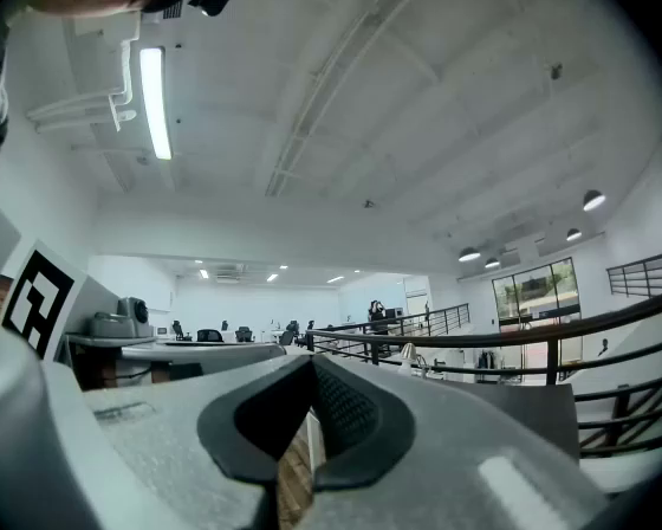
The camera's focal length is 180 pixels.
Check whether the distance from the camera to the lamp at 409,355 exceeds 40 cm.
Yes
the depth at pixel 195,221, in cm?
239 cm
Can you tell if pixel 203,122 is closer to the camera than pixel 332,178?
Yes
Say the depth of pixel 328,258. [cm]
349 cm
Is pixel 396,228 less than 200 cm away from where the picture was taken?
No
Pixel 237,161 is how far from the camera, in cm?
226 cm
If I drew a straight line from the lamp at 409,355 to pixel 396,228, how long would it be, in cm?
454 cm
